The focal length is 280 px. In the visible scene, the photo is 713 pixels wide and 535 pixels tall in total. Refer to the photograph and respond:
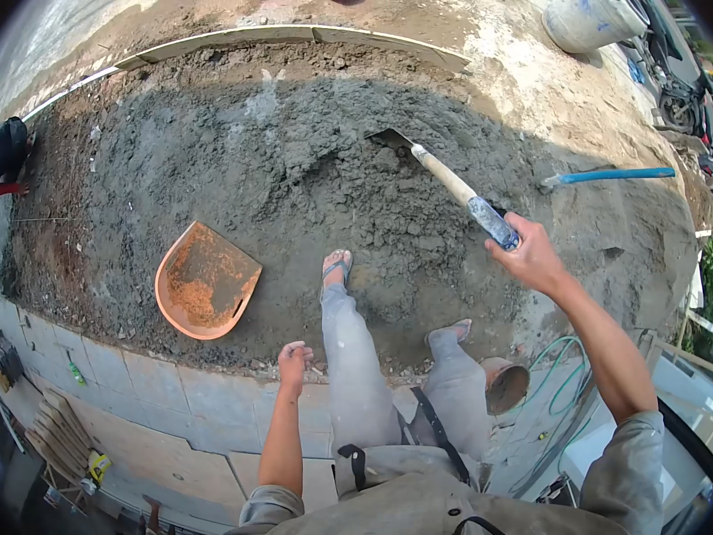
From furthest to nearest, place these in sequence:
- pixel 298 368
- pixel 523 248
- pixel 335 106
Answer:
1. pixel 335 106
2. pixel 298 368
3. pixel 523 248

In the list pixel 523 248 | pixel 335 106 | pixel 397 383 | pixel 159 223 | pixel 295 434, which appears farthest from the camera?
pixel 397 383

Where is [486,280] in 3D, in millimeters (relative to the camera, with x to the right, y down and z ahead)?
(622, 62, 1211)

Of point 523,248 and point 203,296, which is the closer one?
point 523,248

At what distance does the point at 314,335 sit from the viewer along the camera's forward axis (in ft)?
3.828

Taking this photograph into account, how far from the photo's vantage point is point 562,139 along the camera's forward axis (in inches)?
39.52

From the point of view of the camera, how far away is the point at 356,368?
554 millimetres

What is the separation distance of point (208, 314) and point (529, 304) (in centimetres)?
159.5

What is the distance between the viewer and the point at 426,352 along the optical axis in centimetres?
122.3

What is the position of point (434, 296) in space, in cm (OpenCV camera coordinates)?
(35.5, 13.3, 121.4)

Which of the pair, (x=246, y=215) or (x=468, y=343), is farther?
(x=468, y=343)

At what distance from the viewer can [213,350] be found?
3.699 feet

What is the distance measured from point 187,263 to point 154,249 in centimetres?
20.5

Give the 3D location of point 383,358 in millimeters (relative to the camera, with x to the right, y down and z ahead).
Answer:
(123, 420, 1218)

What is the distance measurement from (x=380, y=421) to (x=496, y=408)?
105.6cm

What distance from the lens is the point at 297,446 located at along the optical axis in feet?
1.385

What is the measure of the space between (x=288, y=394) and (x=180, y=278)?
32.81 inches

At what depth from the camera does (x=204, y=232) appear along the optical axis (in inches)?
39.64

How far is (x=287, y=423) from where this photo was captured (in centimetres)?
44.6

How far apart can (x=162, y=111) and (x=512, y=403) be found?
226.8 cm

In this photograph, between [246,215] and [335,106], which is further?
[246,215]

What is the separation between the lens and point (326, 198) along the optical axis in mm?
1080

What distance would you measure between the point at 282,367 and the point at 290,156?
73.8 cm
